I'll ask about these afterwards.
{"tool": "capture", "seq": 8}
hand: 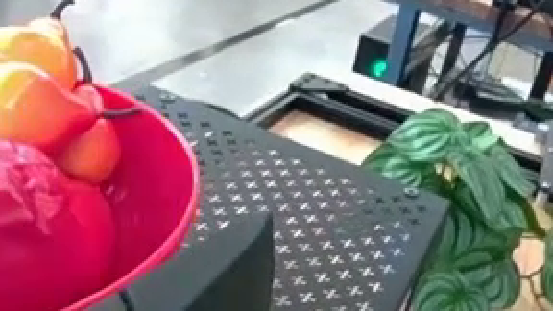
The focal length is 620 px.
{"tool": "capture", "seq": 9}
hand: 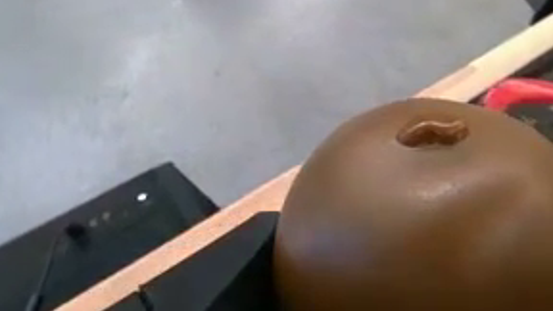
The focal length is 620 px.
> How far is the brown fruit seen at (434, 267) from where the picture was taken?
Relative to the camera, the brown fruit seen at (434, 267) sits at a depth of 79 mm.
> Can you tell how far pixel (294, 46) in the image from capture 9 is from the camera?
Pixel (294, 46) in the image from capture 9 has a depth from the camera of 1381 mm.
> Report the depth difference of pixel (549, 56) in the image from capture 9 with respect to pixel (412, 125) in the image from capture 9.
With pixel (412, 125) in the image from capture 9 set to zero depth, pixel (549, 56) in the image from capture 9 sits at 290 mm.
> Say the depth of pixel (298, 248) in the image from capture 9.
Pixel (298, 248) in the image from capture 9 lies at roughly 89 mm from the camera.
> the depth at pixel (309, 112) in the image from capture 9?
The image puts pixel (309, 112) in the image from capture 9 at a depth of 1321 mm.
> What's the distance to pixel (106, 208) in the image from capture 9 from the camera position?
The image puts pixel (106, 208) in the image from capture 9 at a depth of 737 mm.
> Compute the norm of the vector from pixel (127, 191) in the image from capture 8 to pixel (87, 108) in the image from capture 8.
Measured point to point, pixel (127, 191) in the image from capture 8 and pixel (87, 108) in the image from capture 8 are 38 mm apart.
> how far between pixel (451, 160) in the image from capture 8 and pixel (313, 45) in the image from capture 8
distance from pixel (451, 160) in the image from capture 8 to pixel (313, 45) in the image from capture 8 is roughly 3529 mm
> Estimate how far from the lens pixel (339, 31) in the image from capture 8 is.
From the lens, pixel (339, 31) in the image from capture 8 is about 4202 mm away.
